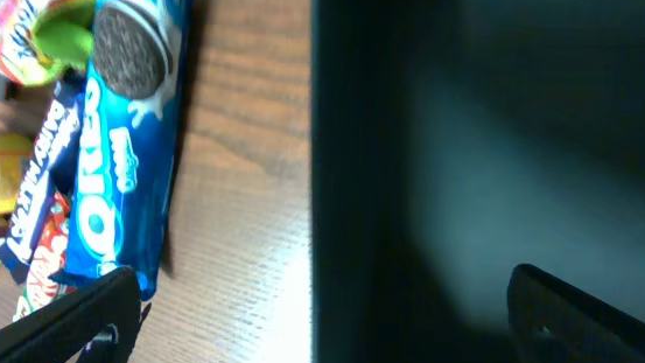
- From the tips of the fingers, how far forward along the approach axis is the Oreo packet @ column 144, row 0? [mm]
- Approx. 122 millimetres
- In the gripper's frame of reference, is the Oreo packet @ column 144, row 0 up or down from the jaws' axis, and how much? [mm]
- 65 millimetres up
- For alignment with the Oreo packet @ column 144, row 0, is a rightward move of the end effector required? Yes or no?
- No
